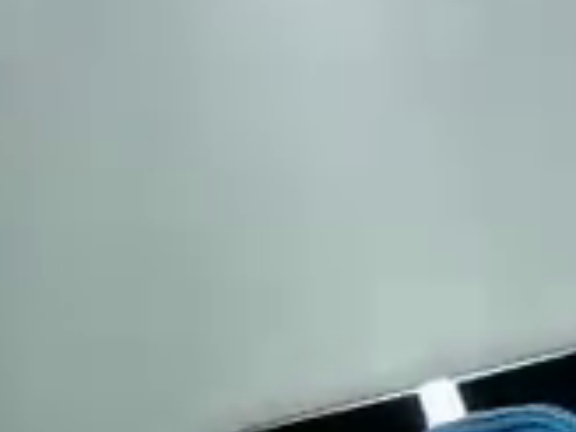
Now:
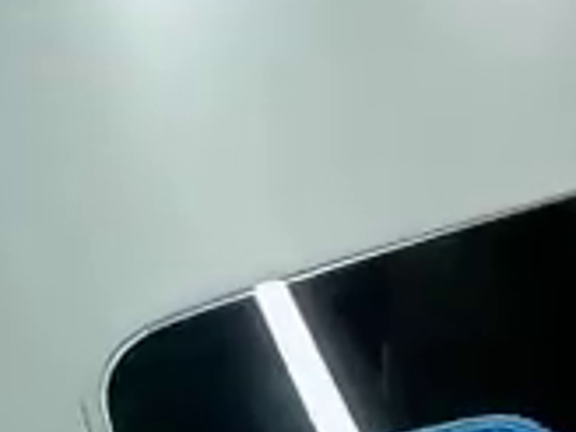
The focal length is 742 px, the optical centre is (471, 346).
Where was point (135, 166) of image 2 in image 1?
[233, 193]
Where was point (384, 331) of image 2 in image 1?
out of view
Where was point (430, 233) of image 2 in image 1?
out of view
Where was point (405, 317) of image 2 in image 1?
out of view
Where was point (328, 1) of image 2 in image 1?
out of view
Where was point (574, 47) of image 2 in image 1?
out of view
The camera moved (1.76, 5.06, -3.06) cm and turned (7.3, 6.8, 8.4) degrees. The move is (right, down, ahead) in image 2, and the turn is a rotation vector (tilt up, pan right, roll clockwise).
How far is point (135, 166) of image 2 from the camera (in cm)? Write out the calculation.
In image 1: (233, 193)
Lens distortion: too large to triangulate
Depth by eye ≈ 21.0 cm
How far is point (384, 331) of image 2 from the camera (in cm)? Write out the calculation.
In image 1: out of view, so can't triangulate
Depth by eye ≈ 17.7 cm
